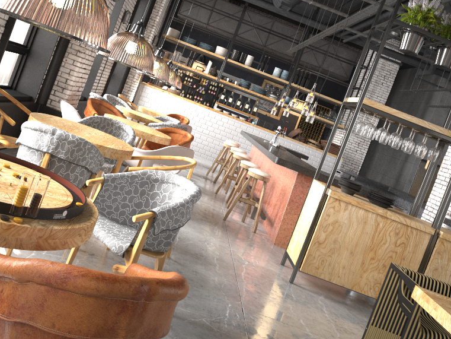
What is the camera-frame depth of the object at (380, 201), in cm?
562.8
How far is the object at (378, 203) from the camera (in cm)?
562.9
